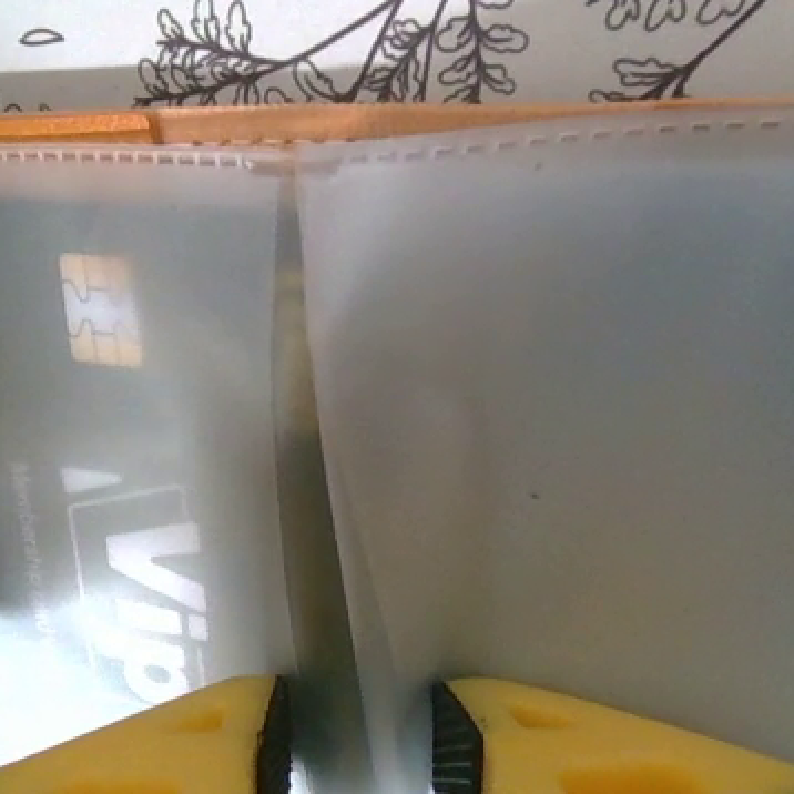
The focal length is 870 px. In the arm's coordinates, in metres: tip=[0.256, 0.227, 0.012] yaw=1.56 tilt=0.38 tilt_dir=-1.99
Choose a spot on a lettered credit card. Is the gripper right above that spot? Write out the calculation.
Lettered credit card: pixel (123, 515)
Spot straight below the gripper: (372, 710)
Offset right in the image ≈ -0.026 m
Offset up in the image ≈ 0.022 m
Image right, in the arm's axes = (cos(yaw), sin(yaw)) = (cos(1.56), sin(1.56)) = (0.011, 1.000)
Image up, in the arm's axes = (-sin(yaw), cos(yaw)) = (-1.000, 0.011)
Move = offset right × image right + offset up × image up = -0.026 × (0.011, 1.000) + 0.022 × (-1.000, 0.011) = (-0.022, -0.026) m
Target = tip + move = (0.256, 0.227) + (-0.022, -0.026) = (0.234, 0.201) m
Length of the move = √((-0.022)² + (-0.026)²) = 0.034 m
Lined up (within 0.02 m)? 0.034 ≥ 0.02, so no
